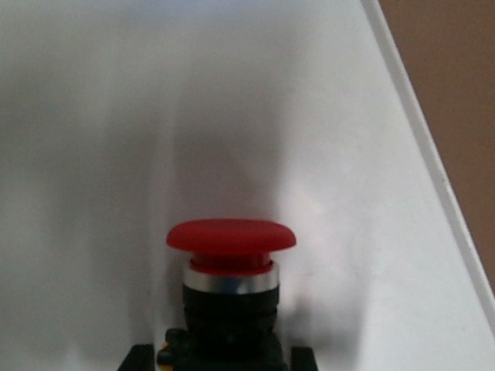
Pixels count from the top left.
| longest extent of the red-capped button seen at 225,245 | 0.04 m. |
